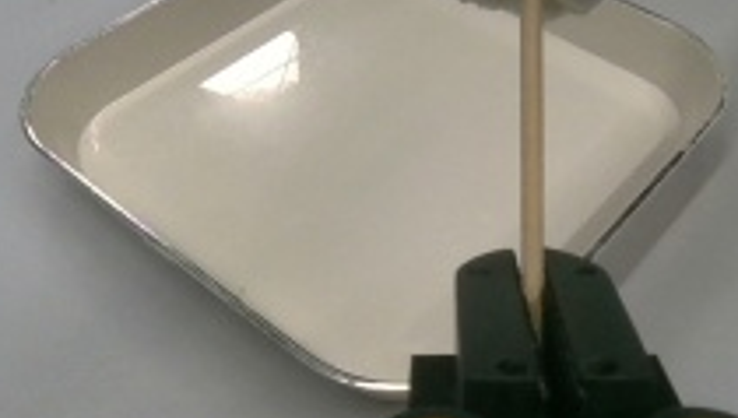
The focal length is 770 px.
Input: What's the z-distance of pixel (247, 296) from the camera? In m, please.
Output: 0.184 m.
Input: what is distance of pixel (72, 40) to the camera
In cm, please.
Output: 25.8 cm.
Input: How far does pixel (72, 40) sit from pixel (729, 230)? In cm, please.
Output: 20.8 cm.
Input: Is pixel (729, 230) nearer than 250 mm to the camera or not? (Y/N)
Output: Y.
